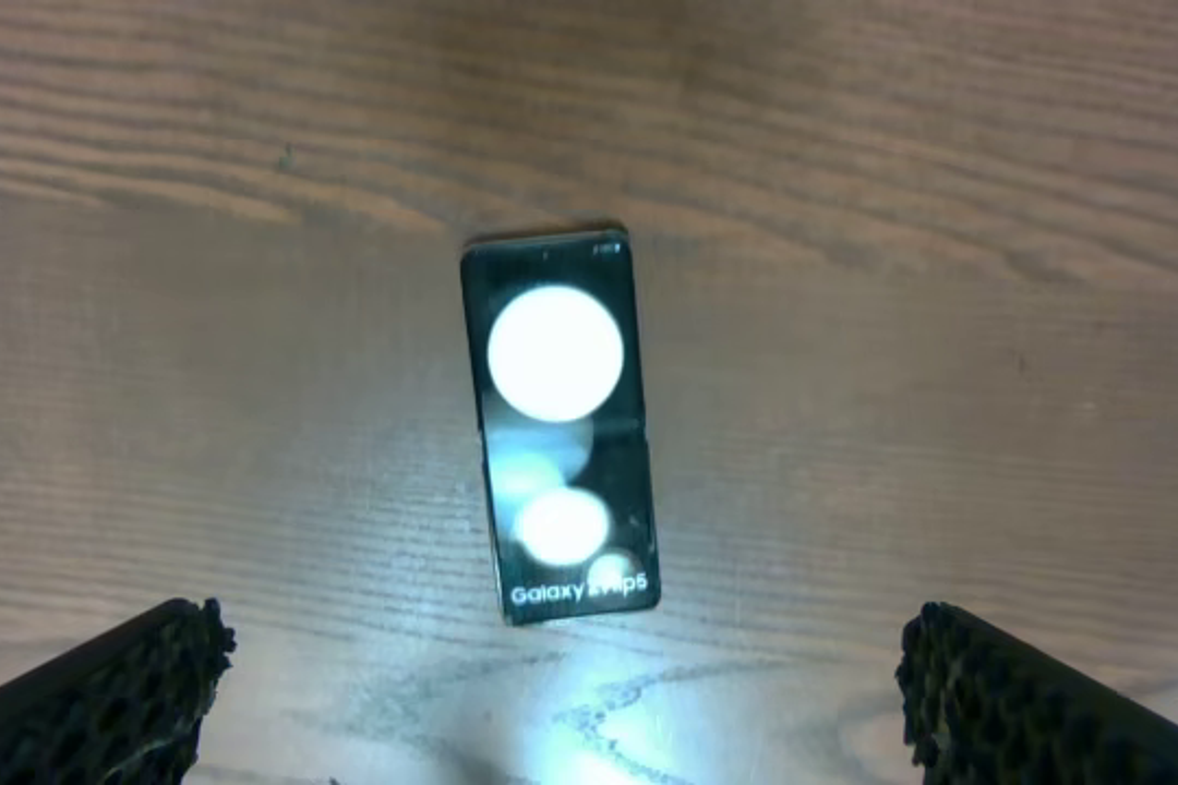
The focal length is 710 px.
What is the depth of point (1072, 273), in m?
0.306
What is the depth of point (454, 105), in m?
0.285
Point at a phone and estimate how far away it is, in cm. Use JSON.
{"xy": [546, 284], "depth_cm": 28.8}
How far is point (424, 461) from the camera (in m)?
0.302
